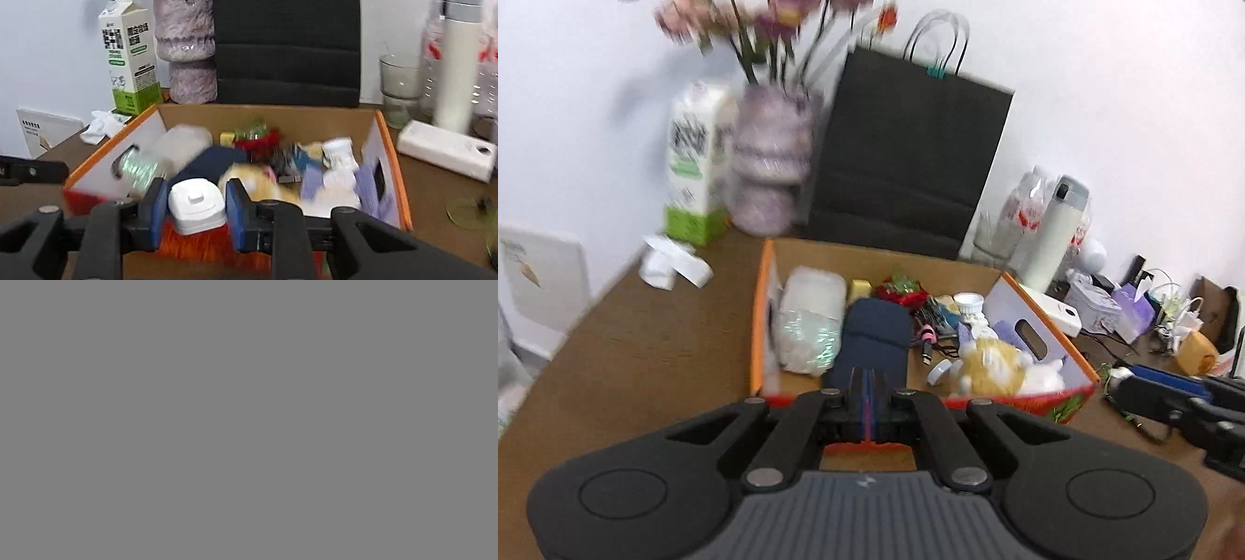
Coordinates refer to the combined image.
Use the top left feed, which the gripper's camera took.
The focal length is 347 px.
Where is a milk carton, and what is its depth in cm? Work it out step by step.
Pixel: (131, 61)
Edges: (107, 58), (153, 52)
Span in pixels = √((153 - 107)² + (58 - 52)²) = 46 px
Real span ≈ 9.1 cm
Depth = focal length · real span / span in pixels = 347 · 9.1 / 46 = 68.6 cm
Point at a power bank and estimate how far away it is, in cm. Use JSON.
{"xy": [447, 149], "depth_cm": 36.7}
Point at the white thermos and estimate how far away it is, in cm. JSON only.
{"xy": [459, 58], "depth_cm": 37.6}
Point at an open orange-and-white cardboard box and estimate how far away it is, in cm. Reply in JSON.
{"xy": [394, 165], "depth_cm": 29.1}
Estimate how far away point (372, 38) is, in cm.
56.5
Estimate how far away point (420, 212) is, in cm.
31.5
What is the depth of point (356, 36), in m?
0.475
